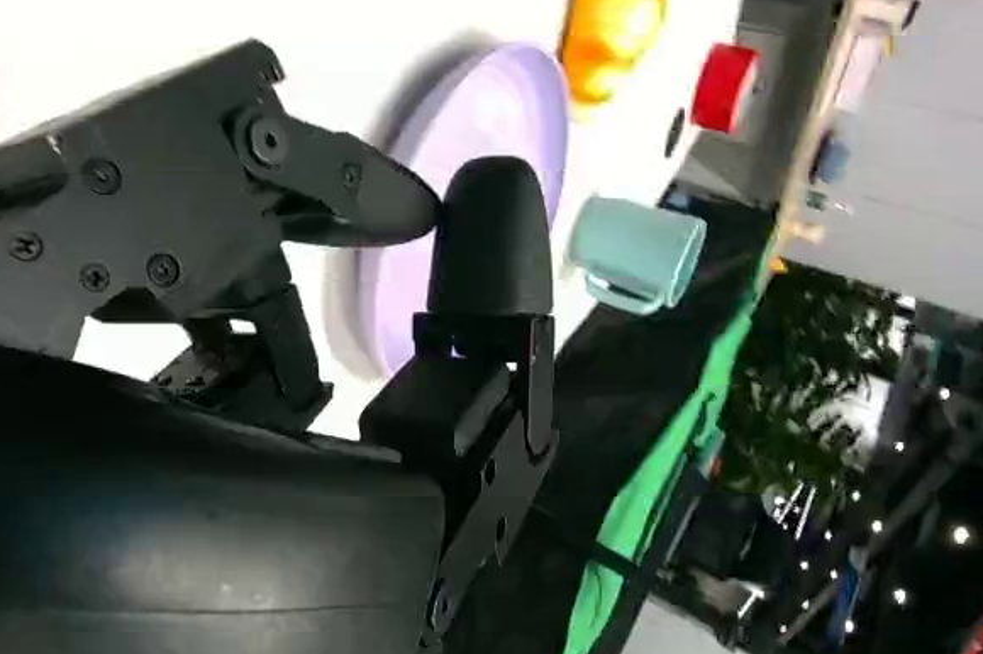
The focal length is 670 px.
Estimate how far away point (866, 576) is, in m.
4.75
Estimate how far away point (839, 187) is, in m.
2.26
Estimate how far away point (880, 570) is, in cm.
472.2
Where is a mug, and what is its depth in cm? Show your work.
Position in the image: (636, 254)
Opposite edges: (570, 242), (694, 272)
Span in pixels = sqrt((694 - 570)**2 + (272 - 242)**2) = 128 px
Actual span ~ 11.5 cm
Distance = focal length * actual span / span in pixels = 670 * 11.5 / 128 = 60.2 cm
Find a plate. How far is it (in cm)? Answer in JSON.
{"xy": [494, 114], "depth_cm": 37.0}
